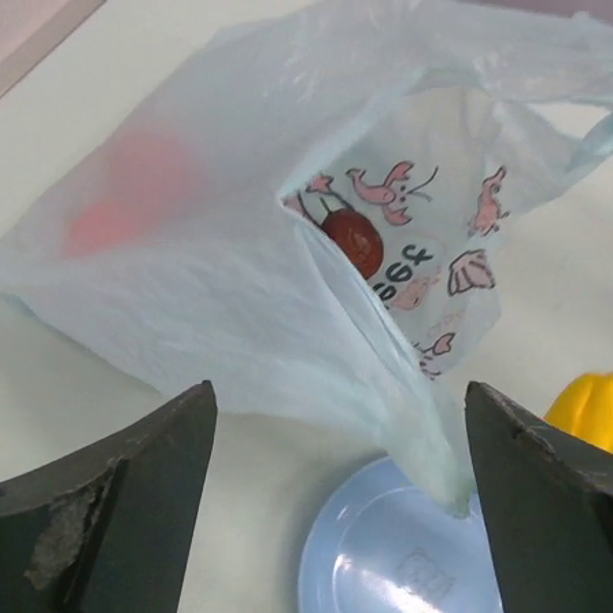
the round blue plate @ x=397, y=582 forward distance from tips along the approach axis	3 centimetres
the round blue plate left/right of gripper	right
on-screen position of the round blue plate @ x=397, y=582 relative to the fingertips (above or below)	below
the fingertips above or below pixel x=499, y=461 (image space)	above
